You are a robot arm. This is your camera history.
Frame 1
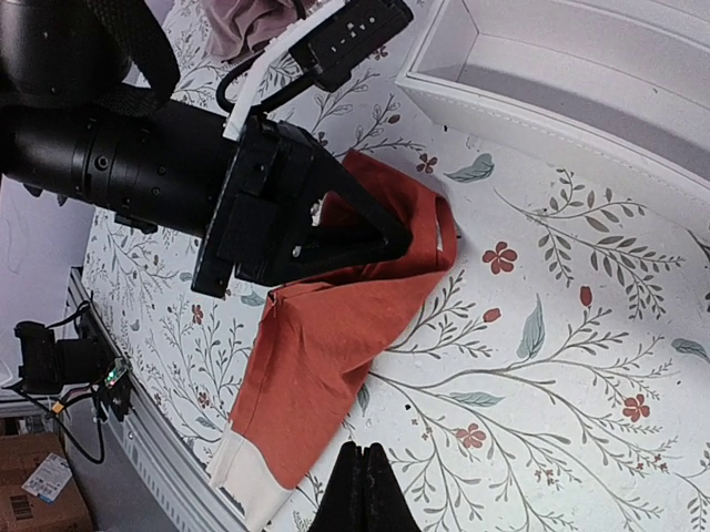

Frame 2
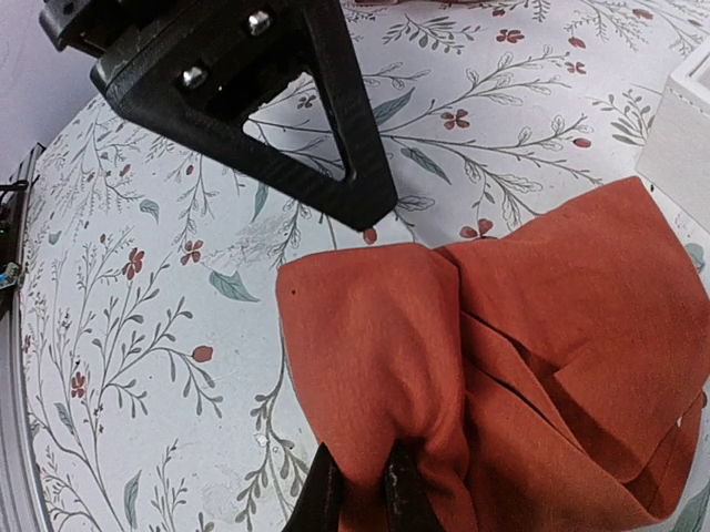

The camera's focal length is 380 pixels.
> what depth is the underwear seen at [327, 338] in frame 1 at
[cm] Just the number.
20.8
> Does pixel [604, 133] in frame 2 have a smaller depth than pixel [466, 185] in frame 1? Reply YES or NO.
YES.
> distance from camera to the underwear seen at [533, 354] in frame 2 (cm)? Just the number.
10.0
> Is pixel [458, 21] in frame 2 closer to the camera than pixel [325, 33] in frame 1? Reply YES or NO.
NO.
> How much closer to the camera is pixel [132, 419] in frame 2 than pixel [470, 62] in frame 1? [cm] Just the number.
4.9
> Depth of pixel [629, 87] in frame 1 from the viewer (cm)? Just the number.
14.3
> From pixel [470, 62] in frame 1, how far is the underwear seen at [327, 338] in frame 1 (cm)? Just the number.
17.9
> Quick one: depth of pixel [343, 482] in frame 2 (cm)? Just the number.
7.3
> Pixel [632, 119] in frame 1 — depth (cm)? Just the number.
14.3
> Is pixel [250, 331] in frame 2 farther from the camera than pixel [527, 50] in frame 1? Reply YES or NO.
NO.
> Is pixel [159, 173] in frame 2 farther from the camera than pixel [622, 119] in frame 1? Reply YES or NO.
YES.
